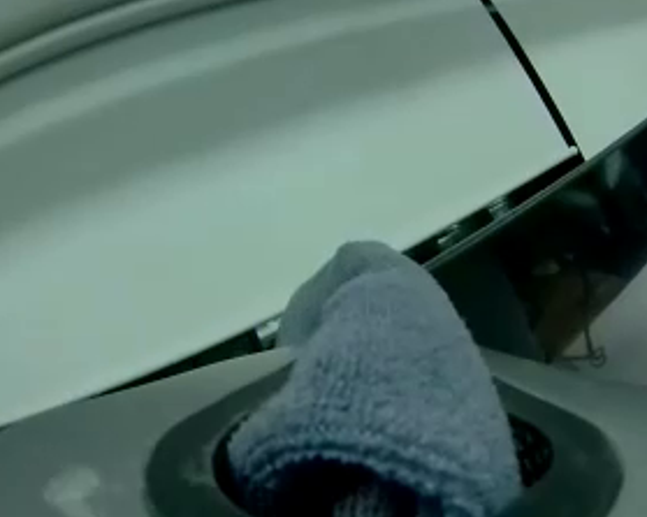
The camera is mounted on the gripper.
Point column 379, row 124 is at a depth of 58.0 centimeters.
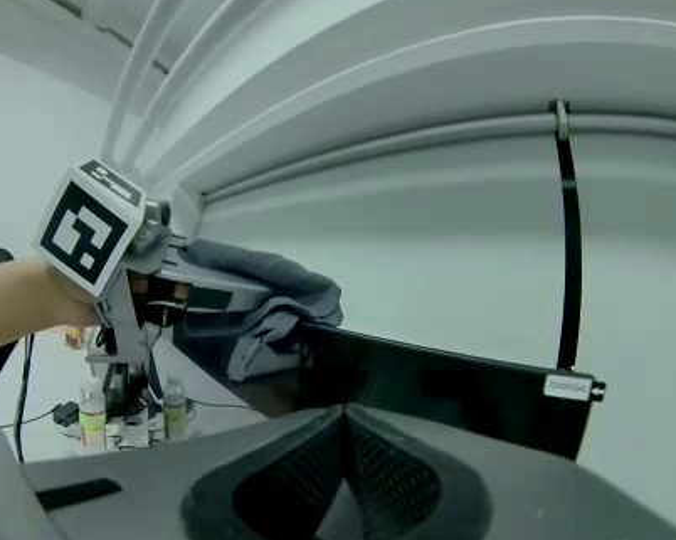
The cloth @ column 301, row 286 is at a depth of 23.9 centimeters.
